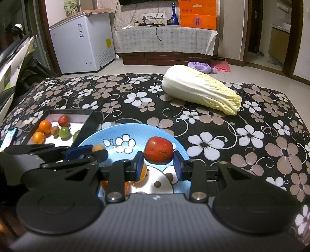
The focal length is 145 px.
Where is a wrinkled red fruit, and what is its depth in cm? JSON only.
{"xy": [158, 152], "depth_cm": 13.5}
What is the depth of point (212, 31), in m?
1.252
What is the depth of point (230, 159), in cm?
23.1
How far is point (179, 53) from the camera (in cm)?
155.5
